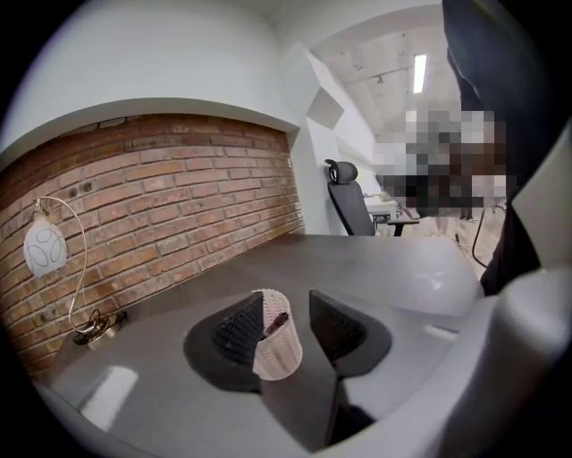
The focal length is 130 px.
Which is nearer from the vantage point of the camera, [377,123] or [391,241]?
[391,241]

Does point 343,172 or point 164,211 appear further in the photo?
point 343,172

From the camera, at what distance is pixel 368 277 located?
0.293 m

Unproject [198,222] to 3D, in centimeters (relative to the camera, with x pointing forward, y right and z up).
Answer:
(49.0, -35.6, 2.3)

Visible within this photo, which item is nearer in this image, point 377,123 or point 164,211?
point 164,211

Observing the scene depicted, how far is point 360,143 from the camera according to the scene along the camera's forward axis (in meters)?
1.870

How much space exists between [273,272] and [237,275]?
5.25 inches

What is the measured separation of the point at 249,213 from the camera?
663mm

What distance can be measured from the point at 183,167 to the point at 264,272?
0.516 m

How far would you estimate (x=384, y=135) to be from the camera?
311.5 cm

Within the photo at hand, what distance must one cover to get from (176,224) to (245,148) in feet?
1.622

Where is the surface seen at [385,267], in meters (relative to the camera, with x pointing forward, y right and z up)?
(0.309, 0.267, -0.105)

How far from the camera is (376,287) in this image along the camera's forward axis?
0.833 ft

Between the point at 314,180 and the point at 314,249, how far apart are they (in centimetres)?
49.8

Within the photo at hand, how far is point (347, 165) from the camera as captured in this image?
2.634 ft

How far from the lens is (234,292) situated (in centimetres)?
34.6

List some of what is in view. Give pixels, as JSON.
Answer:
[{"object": "pen holder", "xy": [278, 344]}, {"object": "dark pen", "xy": [274, 324]}]

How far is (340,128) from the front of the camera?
4.061ft
